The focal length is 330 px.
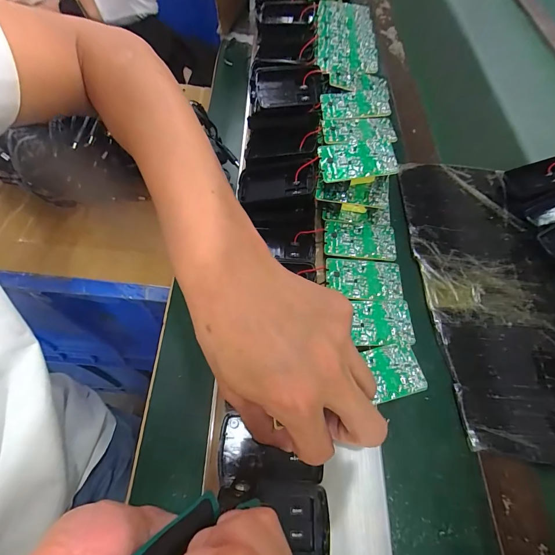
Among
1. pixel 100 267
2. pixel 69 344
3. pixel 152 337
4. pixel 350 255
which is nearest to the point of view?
pixel 350 255

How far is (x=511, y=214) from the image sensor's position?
16.19 inches

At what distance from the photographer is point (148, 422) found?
0.952ft

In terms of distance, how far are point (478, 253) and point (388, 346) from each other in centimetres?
21.2

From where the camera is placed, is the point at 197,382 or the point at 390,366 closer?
the point at 390,366

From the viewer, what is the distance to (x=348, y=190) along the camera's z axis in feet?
0.945

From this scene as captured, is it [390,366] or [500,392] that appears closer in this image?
[390,366]

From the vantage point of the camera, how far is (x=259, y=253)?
0.199 metres

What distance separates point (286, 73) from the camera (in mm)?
344

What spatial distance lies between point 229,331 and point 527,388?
0.989ft

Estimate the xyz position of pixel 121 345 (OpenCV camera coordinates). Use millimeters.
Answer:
(-282, 123, 588)

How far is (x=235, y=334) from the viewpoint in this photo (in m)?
0.171

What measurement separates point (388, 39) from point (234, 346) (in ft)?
2.190

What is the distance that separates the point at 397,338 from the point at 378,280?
0.052 m

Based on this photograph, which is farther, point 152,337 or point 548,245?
point 152,337

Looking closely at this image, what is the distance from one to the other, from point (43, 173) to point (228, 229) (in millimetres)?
320

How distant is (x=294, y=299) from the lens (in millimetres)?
184

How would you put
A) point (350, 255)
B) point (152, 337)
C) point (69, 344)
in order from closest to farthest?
1. point (350, 255)
2. point (152, 337)
3. point (69, 344)

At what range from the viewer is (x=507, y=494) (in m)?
0.269

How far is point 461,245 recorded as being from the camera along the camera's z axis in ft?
1.249

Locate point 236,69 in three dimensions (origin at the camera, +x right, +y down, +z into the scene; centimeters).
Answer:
(-6.8, -34.4, 53.8)

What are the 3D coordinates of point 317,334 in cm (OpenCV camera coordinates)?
(2.2, 3.1, 17.6)

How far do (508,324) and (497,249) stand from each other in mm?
94
